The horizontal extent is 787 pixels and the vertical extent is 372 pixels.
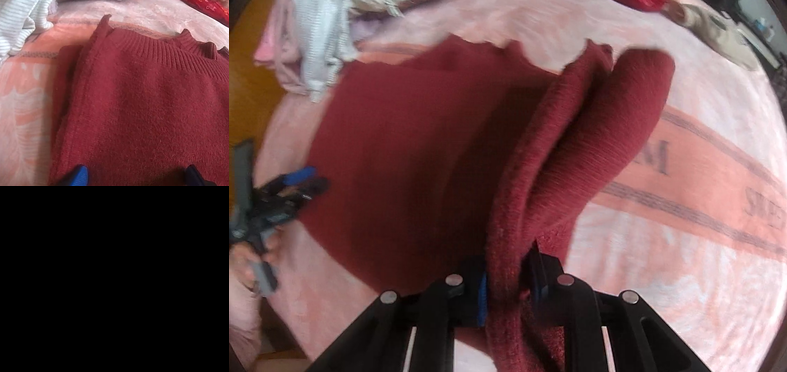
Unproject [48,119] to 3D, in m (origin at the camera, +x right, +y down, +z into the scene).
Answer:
(-0.073, 0.025, 0.153)

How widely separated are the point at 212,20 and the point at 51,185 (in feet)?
2.00

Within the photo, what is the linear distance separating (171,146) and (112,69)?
94 millimetres

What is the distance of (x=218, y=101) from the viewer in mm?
148

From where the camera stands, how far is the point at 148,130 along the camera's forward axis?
0.394 ft

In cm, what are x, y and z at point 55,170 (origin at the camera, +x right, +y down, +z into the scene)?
(-4.7, 5.5, 9.8)

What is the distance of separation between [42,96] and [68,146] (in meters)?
0.09

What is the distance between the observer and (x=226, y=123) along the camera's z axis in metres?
0.13

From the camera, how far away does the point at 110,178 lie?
99mm

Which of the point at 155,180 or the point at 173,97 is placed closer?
the point at 155,180

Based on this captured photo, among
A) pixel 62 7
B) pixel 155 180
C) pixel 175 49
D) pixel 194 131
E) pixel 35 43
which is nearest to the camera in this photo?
pixel 155 180

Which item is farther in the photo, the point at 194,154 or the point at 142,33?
the point at 142,33

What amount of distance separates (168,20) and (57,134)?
1.107 ft

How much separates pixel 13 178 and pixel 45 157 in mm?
45

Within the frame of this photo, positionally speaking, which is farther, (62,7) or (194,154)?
(62,7)

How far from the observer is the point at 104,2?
33.9 centimetres

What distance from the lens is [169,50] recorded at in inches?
7.70

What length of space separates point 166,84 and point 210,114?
0.187ft

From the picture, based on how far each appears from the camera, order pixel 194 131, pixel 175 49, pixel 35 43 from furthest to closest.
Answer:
pixel 35 43 > pixel 175 49 > pixel 194 131

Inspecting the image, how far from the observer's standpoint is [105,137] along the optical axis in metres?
0.12

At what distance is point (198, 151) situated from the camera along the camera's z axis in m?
0.11

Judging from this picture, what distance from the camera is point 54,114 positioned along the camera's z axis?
0.463 feet

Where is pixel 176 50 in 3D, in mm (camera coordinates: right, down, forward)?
(86, -65, 201)
